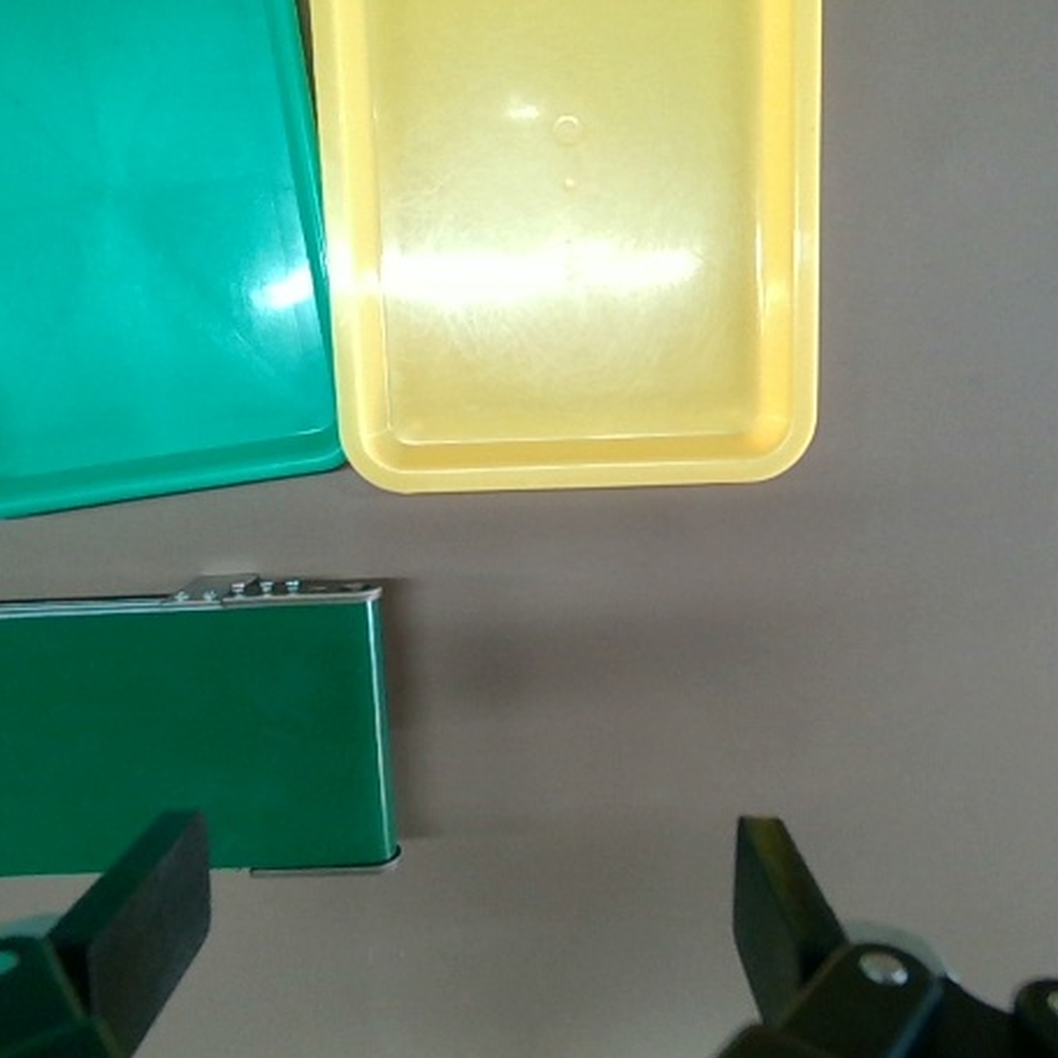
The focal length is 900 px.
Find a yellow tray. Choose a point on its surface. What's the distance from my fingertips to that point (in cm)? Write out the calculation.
Where the fingertips would meet: at (483, 838), depth: about 16.4 cm
Yellow tray: at (571, 205), depth: about 50.2 cm
Ahead = object depth - fingertip depth = 50.2 - 16.4 = 33.8 cm
Right of the fingertips: about 2.7 cm
Down from the fingertips: about -23.2 cm
Distance = sqrt(ahead^2 + right^2 + down^2) = sqrt(33.8^2 + 2.7^2 + (-23.2)^2) = 41.1 cm
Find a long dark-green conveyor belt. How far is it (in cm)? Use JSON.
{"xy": [73, 741], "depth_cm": 48.3}
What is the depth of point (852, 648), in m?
0.545
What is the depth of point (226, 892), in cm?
57.2
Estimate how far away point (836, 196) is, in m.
0.501
